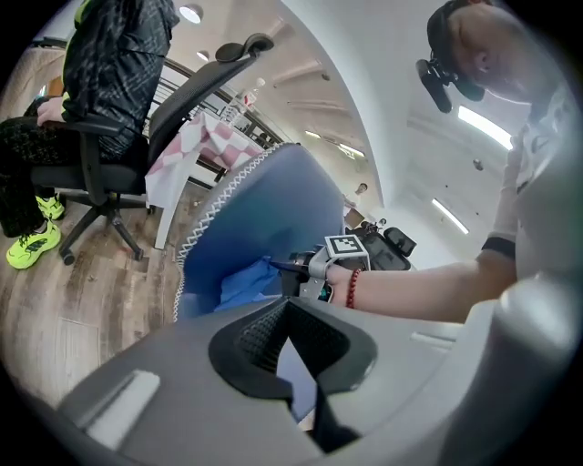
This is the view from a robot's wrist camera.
Q: Estimate the distance that separates the backrest at [274, 210] and the pink-and-white cover at [196, 150]. [inches]
A: Approx. 17.3 inches
Q: camera to the backrest at [274, 210] distance pls
[inches]
A: Approx. 9.4 inches
Q: What's the depth to the spot at [270, 149], in inches?
A: Approx. 8.0 inches
Q: From where the camera sits, does the spot at [394, 223] lie nearer than the pink-and-white cover at [196, 150]? (Y/N)
A: N
Q: Need depth of the spot at [342, 250] from the camera. [inches]
A: Approx. 8.9 inches
Q: What depth would a depth sensor at the camera report for the spot at [167, 187], in inches?
A: Approx. 16.4 inches
Q: how far away is the spot at [321, 339] from the camera in this shot
[inches]
A: Approx. 2.7 inches
